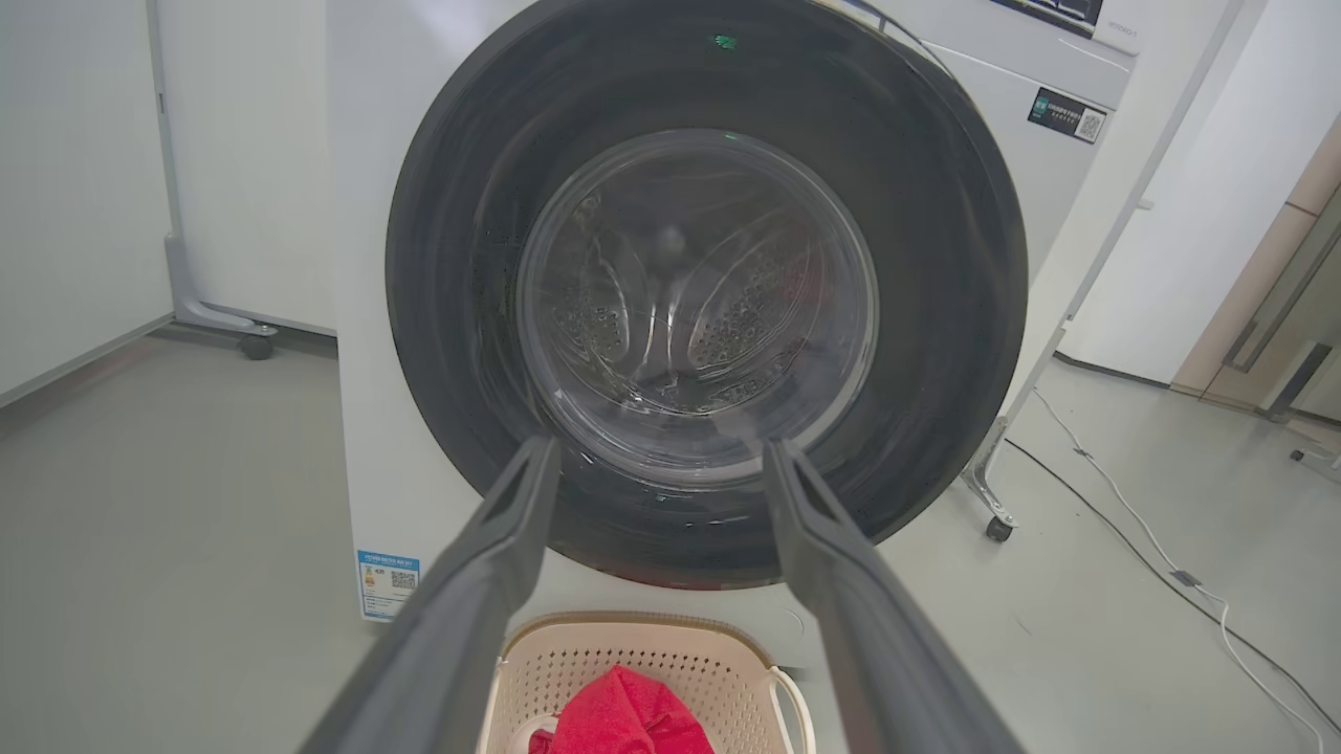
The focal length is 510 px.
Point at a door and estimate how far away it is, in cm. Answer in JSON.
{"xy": [702, 304], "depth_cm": 45.9}
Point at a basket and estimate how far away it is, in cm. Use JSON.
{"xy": [650, 659], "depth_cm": 53.6}
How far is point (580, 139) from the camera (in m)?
0.361
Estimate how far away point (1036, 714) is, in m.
0.699
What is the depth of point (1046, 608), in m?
0.922
